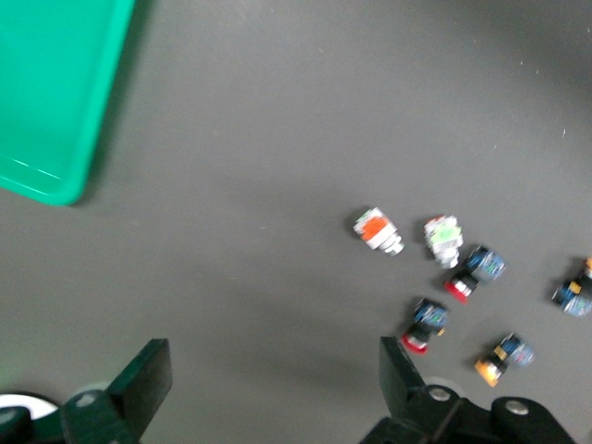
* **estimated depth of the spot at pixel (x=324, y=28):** 387 mm
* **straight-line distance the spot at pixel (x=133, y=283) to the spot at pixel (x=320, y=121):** 333 mm
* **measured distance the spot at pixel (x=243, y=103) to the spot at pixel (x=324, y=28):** 120 mm
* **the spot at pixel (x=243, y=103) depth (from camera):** 413 mm
